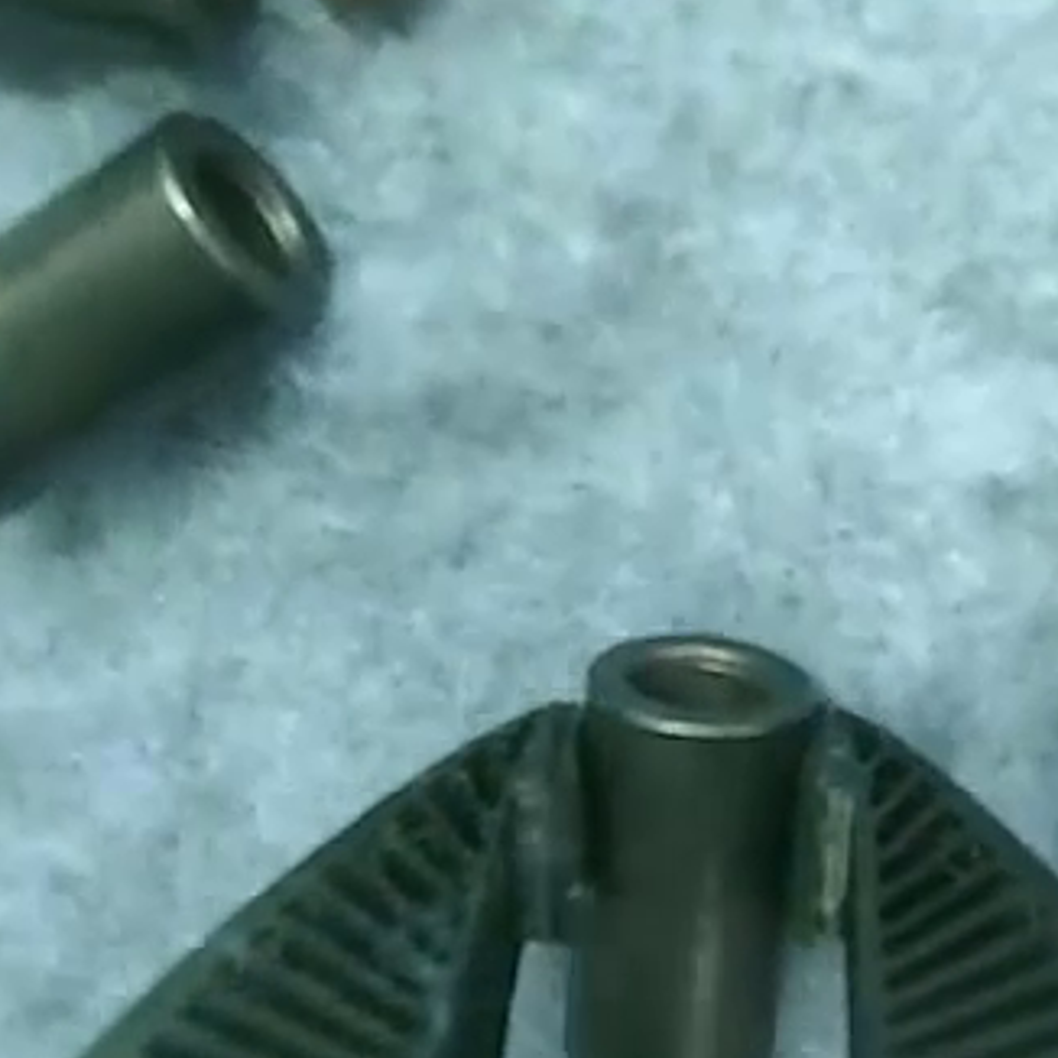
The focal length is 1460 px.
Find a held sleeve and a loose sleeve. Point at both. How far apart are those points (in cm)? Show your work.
Held sleeve: pixel (683, 920), depth ≈ 11.2 cm
Loose sleeve: pixel (69, 322), depth ≈ 10.2 cm
Difference across the image ≈ 6.1 cm
Depth difference = 11.2 − 10.2 = 1.0 cm
Distance = √(difference across the image² + depth difference²) = √(6.1² + 1.0²) = 6.2 cm
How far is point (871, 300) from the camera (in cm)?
11.1
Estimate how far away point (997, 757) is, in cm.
12.2
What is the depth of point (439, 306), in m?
0.11
